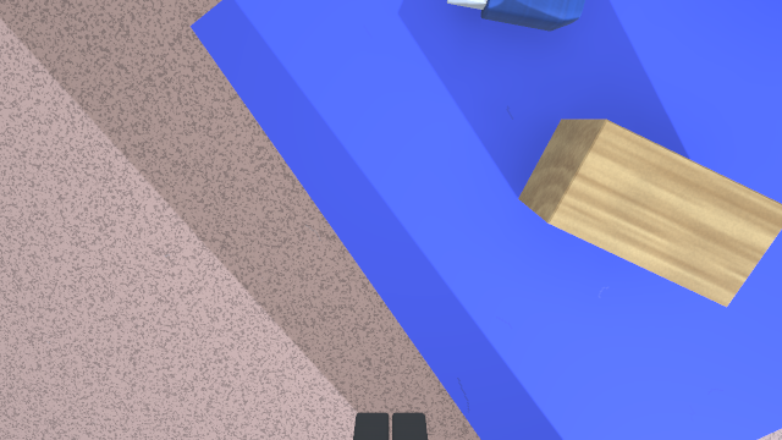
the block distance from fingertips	0.10 m
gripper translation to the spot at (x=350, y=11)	Left 0.02 m, up 0.13 m and forward 0.07 m
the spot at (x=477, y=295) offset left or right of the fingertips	Right 0.04 m
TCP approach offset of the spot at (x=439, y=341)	0.06 m
